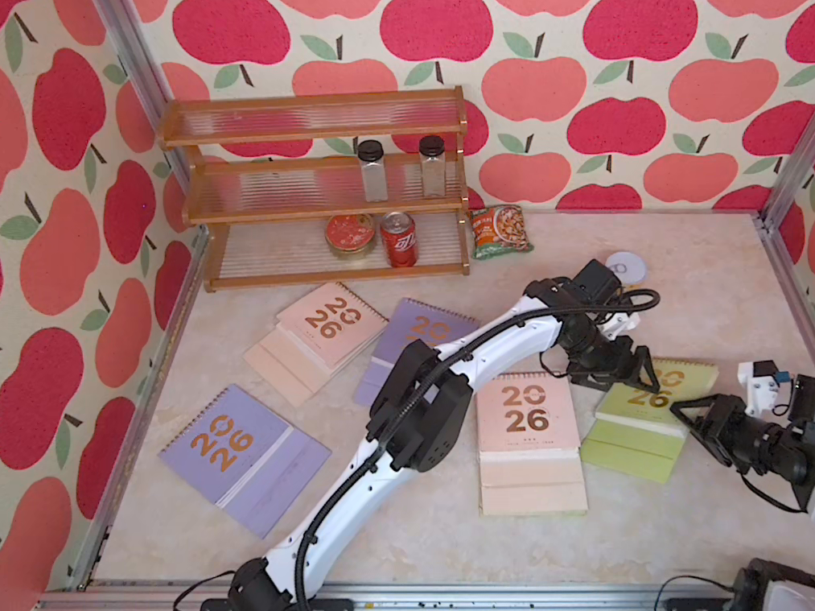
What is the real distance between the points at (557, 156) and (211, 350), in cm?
74.0
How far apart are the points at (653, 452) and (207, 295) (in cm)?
81.0
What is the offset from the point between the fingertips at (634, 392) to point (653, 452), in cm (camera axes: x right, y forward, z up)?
-0.2, -9.9, -6.3
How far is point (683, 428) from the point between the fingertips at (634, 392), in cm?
12.7
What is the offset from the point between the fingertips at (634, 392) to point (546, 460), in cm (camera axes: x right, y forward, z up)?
-14.6, -5.2, -9.1
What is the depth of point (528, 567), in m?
0.807
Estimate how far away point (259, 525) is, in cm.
84.1
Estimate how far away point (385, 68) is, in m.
1.027
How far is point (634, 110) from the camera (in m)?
1.095
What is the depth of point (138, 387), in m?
1.015
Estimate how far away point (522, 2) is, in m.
0.945
